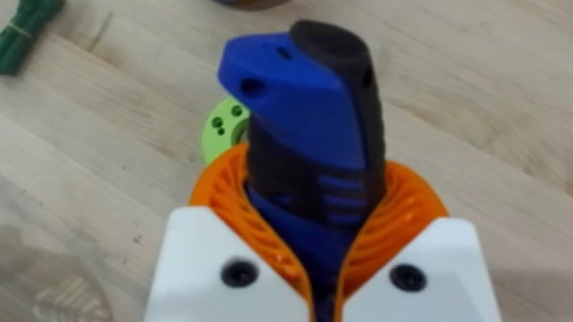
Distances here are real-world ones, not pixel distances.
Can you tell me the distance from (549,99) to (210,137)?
0.920 ft

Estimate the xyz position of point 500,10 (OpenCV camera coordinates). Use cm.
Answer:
(18.6, -13.2, 41.9)

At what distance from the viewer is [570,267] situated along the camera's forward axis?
36.5 centimetres

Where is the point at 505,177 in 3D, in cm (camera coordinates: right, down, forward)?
(17.5, 1.3, 38.7)

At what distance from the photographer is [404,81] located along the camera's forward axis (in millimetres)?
418

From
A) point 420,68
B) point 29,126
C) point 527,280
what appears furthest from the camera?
point 29,126

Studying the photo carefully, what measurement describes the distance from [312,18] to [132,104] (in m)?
0.181

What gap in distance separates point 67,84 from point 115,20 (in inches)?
2.98

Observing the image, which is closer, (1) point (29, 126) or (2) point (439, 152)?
(2) point (439, 152)

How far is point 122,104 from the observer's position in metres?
0.457

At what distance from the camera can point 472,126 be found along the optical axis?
401 mm

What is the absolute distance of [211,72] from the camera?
449mm

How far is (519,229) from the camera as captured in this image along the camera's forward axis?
1.237 ft

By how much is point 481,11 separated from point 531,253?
0.684 feet

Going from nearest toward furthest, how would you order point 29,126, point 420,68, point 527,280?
point 527,280 → point 420,68 → point 29,126

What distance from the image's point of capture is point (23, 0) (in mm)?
485

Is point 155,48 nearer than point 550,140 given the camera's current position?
No

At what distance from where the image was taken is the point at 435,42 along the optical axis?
0.422m

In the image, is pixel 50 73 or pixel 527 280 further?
pixel 50 73

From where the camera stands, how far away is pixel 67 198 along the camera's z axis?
0.445 metres

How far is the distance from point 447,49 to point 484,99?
54 mm

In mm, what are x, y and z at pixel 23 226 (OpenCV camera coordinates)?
(-229, 57, 446)

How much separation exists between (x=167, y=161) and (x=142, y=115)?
0.051 meters
